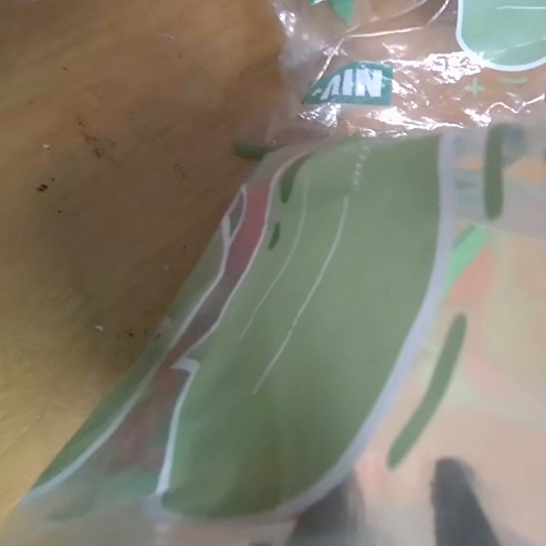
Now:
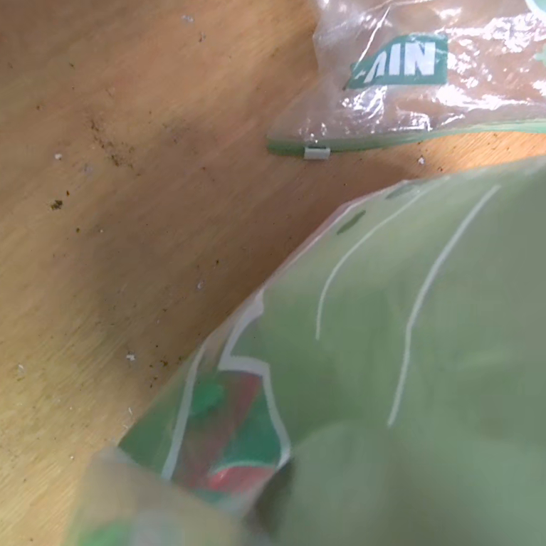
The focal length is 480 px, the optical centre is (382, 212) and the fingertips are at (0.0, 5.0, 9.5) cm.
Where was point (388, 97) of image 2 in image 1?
[341, 114]
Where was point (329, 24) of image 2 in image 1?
[293, 49]
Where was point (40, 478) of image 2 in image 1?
[8, 434]
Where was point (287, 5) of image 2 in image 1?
[258, 31]
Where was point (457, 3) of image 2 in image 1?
[401, 40]
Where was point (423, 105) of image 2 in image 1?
[370, 122]
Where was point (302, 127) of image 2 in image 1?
[266, 134]
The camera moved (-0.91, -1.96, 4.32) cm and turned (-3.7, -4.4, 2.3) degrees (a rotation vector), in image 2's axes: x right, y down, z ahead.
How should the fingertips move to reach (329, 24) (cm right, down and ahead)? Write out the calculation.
Match in image 1: (293, 49)
Lens distortion: small
With the camera's turn undone = (293, 49) rotated by (3.7, 4.4, -2.3) degrees = (322, 19)
Disparity in x = 322 - 329 = -7 px, too small to triangulate
Depth by eye ≈ 23.6 cm
Right of the camera ≈ -2.6 cm
Down from the camera ≈ -8.7 cm
Offset = (right, down, depth) - fingertips = (-2.6, -8.7, 23.6) - (0.0, 5.0, 9.5) = (-2.6, -13.7, 14.1) cm
If I closed now, would that point be between the fingertips? no
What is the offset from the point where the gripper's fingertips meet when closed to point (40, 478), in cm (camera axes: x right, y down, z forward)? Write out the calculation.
Match in image 1: (8, 434)
Lens distortion: small
With the camera's turn undone = (8, 434) rotated by (3.7, 4.4, -2.3) degrees = (81, 400)
Disparity in y = 400 - 478 = -78 px
Pixels from centre = 400 - 212 = 188 px
Depth = (focal length × move down - pixels from centre × move ahead) / disparity = (480 × (-1.96) - 188 × 4.32) / (-78) = (-940.8 - 812.16) / (-78) = -1752.96 / (-78) = 22.5 cm
Right of the camera ≈ -16.1 cm
Down from the camera ≈ 11.8 cm
Offset = (right, down, depth) - fingertips = (-16.1, 11.8, 22.5) - (0.0, 5.0, 9.5) = (-16.1, 6.8, 13.0) cm
If I closed now, would that point be between the fingertips? no
